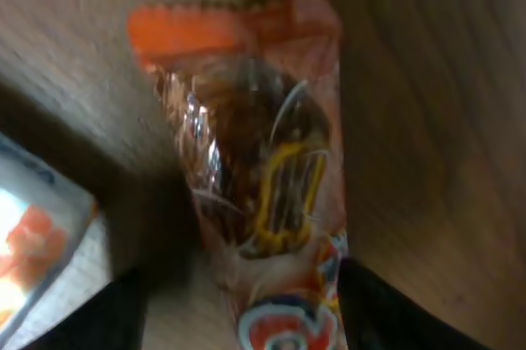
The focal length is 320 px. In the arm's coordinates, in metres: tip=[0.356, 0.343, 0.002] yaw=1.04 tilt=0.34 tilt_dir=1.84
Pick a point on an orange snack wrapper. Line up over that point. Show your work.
Orange snack wrapper: pixel (257, 184)
Spot straight below the gripper: (229, 291)
Offset right in the picture ≈ 0.001 m
Offset up in the picture ≈ 0.036 m
Picture right, in the arm's axes = (cos(yaw), sin(yaw)) = (cos(1.04), sin(1.04)) = (0.506, 0.862)
Picture up, in the arm's axes = (-sin(yaw), cos(yaw)) = (-0.862, 0.506)
Move = offset right × picture right + offset up × picture up = 0.001 × (0.506, 0.862) + 0.036 × (-0.862, 0.506) = (-0.031, 0.019) m
Goal = tip + move = (0.356, 0.343) + (-0.031, 0.019) = (0.325, 0.362) m
Distance to move = √((-0.031)² + 0.019²) = 0.036 m
Lined up to begin with (within 0.02 m)? 0.036 ≥ 0.02, so no
